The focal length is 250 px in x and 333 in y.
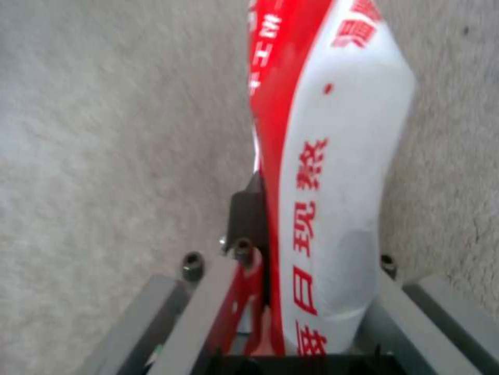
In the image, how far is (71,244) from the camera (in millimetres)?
147

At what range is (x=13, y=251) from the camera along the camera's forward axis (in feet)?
0.490

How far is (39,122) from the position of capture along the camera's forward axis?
14.8cm

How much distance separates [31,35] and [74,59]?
1.10 inches

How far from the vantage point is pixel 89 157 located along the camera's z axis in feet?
0.481

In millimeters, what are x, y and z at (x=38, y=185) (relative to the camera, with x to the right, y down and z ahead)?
(-125, 0, 148)

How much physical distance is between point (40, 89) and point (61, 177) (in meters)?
0.041

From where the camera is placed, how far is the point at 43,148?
14.8 centimetres

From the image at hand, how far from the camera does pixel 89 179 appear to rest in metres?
0.147

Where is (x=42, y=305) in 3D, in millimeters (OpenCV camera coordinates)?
(-123, 53, 149)

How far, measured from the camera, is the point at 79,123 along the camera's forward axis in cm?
14.7

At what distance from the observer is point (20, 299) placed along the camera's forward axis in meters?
0.149

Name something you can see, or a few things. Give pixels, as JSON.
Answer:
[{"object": "red-and-white packet", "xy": [333, 172]}]

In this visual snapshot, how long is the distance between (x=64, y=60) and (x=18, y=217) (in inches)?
2.94
